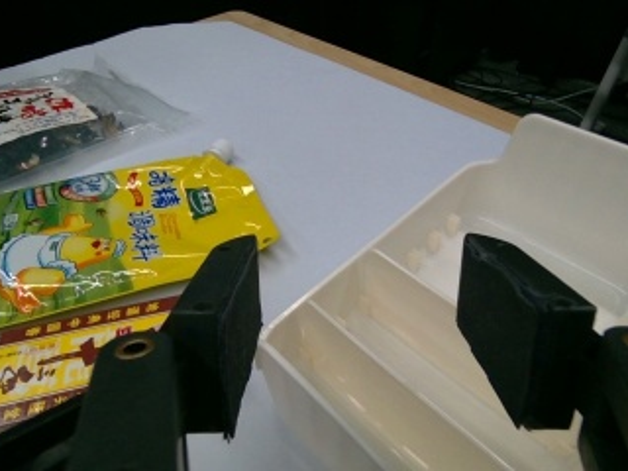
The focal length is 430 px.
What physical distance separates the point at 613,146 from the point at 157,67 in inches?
19.44

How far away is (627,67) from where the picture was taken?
4.549ft

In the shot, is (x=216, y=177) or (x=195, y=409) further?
(x=216, y=177)

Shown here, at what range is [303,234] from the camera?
326mm

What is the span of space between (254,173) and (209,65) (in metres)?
0.236

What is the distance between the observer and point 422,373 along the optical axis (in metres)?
0.239

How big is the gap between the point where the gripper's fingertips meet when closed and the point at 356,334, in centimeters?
15.0

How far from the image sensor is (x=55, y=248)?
28.9 cm

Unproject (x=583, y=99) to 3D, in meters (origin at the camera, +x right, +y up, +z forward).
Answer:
(1.151, 0.582, 1.781)

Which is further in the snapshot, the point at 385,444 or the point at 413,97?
the point at 413,97

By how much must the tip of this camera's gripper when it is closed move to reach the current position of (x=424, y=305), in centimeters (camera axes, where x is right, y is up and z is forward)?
(4.8, -3.1, 11.6)

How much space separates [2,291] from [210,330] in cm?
26.7

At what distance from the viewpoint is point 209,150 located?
374 mm

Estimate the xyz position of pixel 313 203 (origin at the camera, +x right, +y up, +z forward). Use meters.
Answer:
(-0.001, 0.027, 0.351)

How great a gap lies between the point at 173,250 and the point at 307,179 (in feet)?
0.432

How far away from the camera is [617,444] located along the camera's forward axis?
0.203 feet

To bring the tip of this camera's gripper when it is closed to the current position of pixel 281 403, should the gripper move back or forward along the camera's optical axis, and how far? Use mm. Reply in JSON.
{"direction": "forward", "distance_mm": 80}

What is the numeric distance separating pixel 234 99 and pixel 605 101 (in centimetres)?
151.5

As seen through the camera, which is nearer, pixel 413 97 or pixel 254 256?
pixel 254 256

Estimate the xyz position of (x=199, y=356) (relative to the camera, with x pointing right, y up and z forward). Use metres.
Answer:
(-0.019, -0.020, 0.071)

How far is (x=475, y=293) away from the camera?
89 millimetres

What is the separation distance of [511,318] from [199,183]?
31.0cm

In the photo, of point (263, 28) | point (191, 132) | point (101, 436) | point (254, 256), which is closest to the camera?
point (101, 436)

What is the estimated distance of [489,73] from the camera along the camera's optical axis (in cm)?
199.7

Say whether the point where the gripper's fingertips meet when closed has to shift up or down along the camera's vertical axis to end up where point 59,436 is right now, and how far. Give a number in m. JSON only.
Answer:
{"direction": "down", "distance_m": 0.024}

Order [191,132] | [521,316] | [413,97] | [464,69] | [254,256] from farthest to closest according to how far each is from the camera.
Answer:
[464,69] > [413,97] > [191,132] > [254,256] > [521,316]

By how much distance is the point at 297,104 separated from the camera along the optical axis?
0.465m
